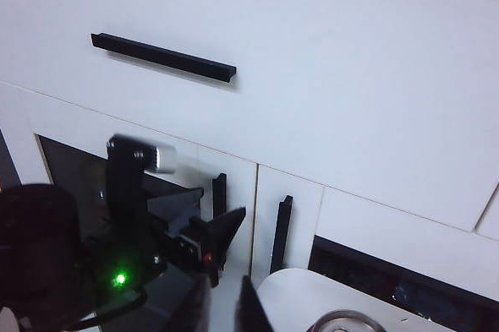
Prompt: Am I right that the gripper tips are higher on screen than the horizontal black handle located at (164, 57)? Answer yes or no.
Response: No.

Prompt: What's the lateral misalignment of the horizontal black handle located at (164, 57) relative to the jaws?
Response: Approximately 3.3 inches left.

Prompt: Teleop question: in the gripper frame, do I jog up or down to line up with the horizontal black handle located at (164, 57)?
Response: It's down in the gripper's frame.

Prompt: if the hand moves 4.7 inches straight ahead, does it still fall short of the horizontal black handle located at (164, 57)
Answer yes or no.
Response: yes

